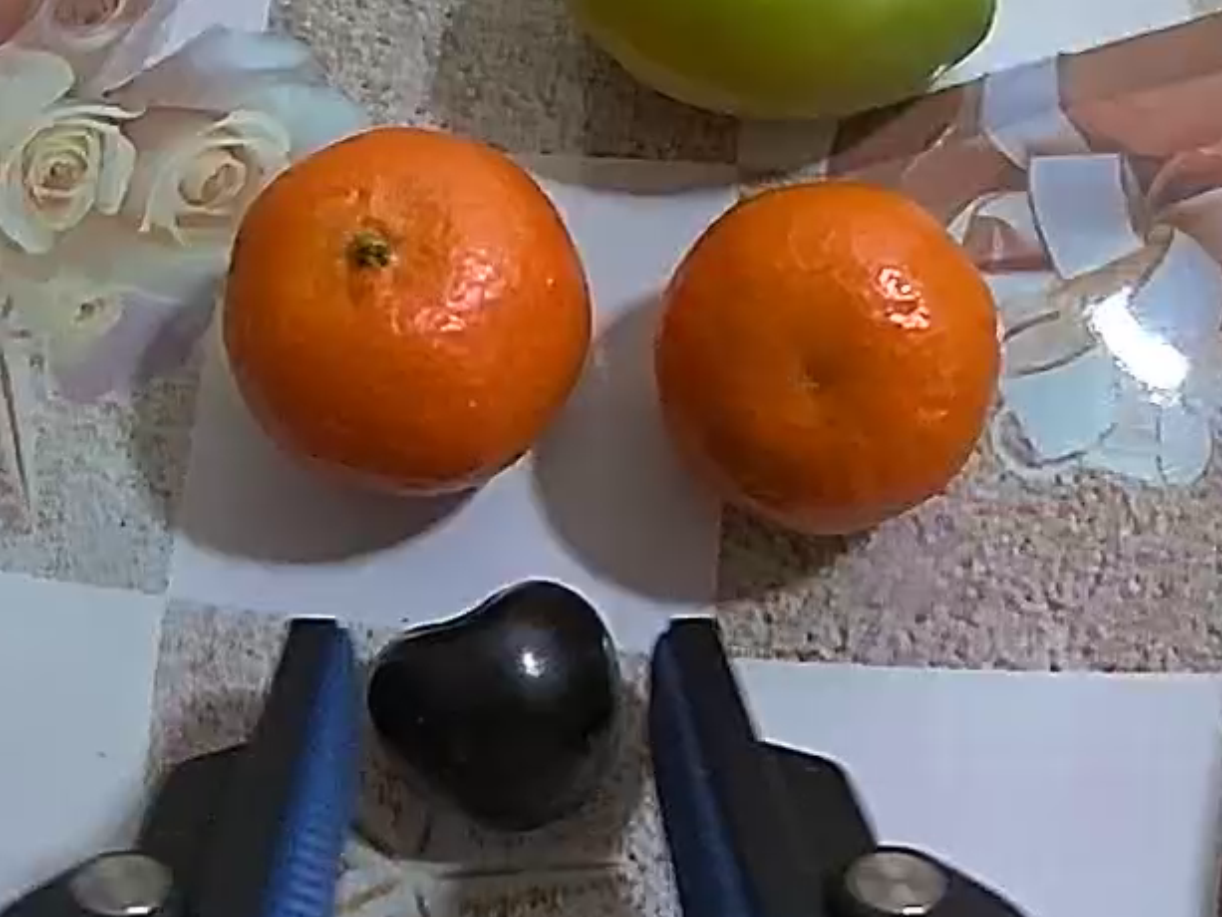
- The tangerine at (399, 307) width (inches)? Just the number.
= 1.5
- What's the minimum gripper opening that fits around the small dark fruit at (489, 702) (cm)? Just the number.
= 2.4
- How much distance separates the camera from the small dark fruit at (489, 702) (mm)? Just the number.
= 118
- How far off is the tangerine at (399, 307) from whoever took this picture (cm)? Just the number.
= 11.9
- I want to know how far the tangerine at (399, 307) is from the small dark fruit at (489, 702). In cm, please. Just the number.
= 4.0
